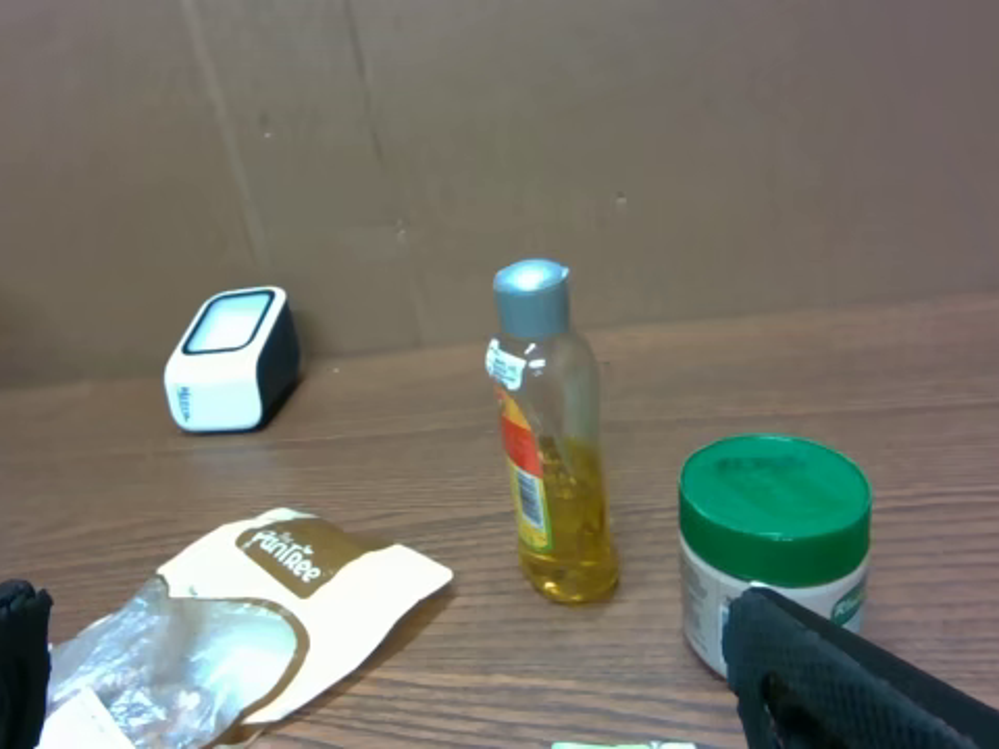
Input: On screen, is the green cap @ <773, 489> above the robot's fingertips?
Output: Yes
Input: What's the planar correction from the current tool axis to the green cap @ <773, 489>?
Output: 13.8 centimetres right, 7.4 centimetres down
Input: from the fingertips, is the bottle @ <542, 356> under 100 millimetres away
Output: No
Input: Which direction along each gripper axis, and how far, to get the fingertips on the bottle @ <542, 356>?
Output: 5.7 centimetres right, 4.1 centimetres down, 19.1 centimetres forward
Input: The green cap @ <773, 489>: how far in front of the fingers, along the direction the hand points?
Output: Approx. 14.1 centimetres
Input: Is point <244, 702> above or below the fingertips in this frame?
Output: Below
